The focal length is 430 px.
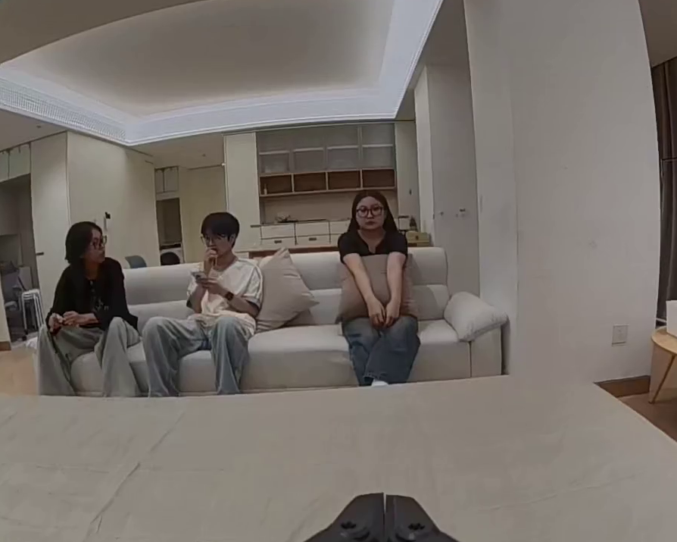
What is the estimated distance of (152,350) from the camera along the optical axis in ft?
6.34

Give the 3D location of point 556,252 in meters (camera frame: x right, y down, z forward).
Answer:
(0.977, -0.099, 1.775)

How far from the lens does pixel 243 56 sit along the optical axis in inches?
153.92

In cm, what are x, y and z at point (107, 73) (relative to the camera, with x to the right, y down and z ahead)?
(-233.6, -201.8, 370.7)

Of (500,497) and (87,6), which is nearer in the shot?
(500,497)

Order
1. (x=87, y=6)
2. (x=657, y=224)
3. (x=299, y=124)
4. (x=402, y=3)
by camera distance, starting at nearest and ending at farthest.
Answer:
(x=657, y=224) < (x=87, y=6) < (x=402, y=3) < (x=299, y=124)

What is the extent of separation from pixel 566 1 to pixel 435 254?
1.59 m

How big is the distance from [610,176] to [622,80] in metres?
0.50

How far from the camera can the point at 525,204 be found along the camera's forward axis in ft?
5.77

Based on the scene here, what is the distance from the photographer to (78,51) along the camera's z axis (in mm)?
3081

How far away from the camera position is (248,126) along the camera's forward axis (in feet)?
18.25

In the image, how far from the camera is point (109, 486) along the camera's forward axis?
66.4 centimetres

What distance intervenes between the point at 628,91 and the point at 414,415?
1.89 meters

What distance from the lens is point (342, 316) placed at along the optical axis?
6.987ft

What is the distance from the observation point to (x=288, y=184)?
19.223ft

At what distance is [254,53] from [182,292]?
2.58 m

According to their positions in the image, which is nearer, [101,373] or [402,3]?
[101,373]

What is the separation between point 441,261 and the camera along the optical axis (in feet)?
8.30

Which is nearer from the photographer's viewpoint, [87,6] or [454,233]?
[87,6]

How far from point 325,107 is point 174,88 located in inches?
75.82

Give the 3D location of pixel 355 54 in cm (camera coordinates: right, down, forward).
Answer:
(13.5, -221.3, 409.2)

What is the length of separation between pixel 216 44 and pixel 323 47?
1.01 meters

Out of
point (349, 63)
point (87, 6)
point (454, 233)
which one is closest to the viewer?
point (87, 6)
